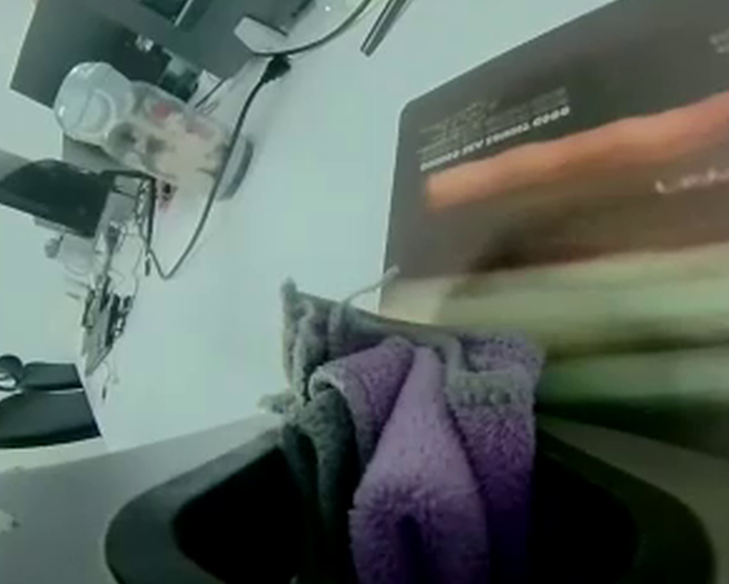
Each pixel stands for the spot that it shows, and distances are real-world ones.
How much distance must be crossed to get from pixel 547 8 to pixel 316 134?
178 mm

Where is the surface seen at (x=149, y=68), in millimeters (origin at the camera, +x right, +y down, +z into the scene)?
(-547, -521, 774)

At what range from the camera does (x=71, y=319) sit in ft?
6.13

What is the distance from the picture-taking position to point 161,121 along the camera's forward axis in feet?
0.97

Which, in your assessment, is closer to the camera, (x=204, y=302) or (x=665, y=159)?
(x=665, y=159)

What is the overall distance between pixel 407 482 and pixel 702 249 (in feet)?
0.30

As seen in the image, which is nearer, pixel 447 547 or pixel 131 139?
pixel 447 547

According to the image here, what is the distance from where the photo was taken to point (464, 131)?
0.483 ft

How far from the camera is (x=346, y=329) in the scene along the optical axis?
4.26 inches

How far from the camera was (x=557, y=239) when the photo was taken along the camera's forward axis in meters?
0.11

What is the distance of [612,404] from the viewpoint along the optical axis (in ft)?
0.29

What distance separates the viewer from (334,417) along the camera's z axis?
0.285ft

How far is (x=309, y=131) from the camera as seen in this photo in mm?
271

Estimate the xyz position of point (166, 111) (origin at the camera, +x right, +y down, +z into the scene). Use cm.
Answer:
(-18.3, -15.5, 30.0)

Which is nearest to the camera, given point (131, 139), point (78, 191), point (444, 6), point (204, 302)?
point (444, 6)

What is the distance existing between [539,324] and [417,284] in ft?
0.18

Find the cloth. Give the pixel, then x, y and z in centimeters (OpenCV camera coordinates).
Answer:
[419, 474], at (1.0, 3.7, 7.5)

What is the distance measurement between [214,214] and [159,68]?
27.08 inches
